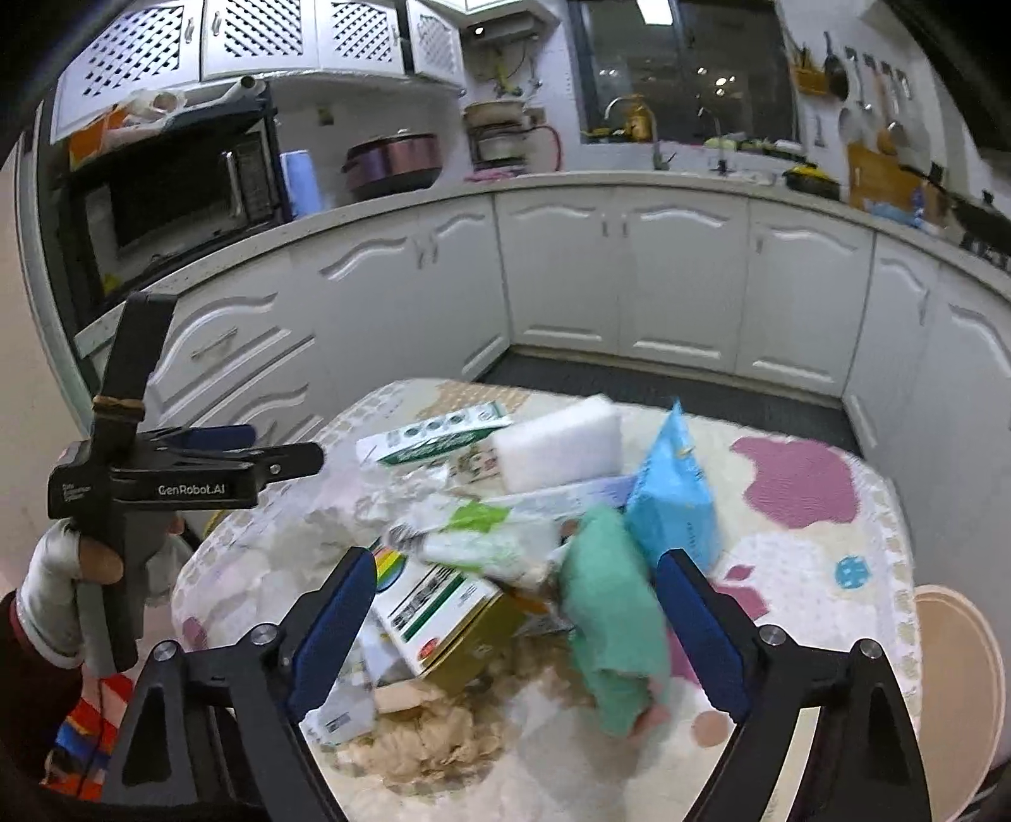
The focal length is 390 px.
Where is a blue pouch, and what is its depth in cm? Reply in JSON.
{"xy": [668, 512], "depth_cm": 17.4}
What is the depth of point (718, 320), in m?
1.173
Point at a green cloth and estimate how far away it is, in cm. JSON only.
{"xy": [619, 635], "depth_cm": 14.4}
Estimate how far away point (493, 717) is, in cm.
16.7
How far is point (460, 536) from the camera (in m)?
0.167
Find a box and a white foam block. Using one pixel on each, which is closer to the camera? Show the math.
Box: at (447, 620), depth ≈ 15.3 cm
White foam block: at (574, 443), depth ≈ 25.7 cm
Comparison: 15.3 < 25.7
Closer: box
